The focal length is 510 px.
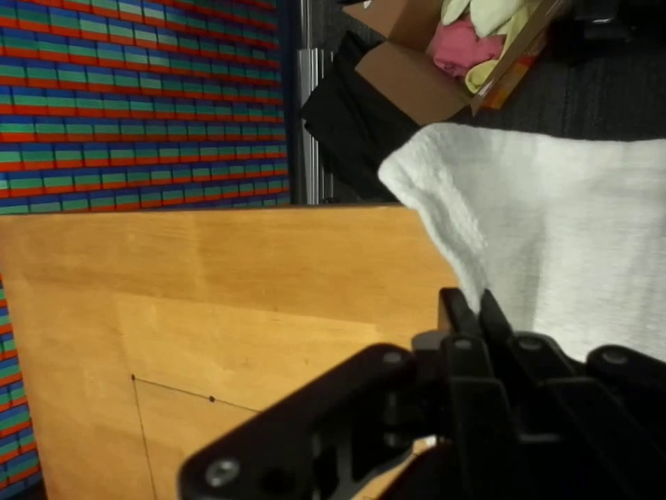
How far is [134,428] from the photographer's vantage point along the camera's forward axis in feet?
1.577

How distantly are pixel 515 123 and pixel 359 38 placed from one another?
1.444 ft

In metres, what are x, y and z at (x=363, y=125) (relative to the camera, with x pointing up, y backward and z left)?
(0.304, -1.240, -0.077)

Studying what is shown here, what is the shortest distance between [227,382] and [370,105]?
95.6cm

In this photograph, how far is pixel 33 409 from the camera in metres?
0.607

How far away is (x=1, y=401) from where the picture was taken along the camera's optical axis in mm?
823

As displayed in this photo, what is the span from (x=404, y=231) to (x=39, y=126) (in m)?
0.826

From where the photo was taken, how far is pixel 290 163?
1368 mm

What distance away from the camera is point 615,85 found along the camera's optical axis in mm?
1028

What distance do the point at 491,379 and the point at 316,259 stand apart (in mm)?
213

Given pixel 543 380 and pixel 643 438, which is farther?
pixel 543 380

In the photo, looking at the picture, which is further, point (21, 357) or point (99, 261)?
point (21, 357)

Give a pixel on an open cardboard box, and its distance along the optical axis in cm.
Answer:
(429, 84), 97.6 cm

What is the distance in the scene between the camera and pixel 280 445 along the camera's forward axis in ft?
0.302

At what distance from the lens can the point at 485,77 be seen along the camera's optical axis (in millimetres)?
1030

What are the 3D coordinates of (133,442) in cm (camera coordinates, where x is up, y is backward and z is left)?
(-17.7, -48.5, 18.2)

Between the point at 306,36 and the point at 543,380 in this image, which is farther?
the point at 306,36

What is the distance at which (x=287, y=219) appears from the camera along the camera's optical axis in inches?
12.56
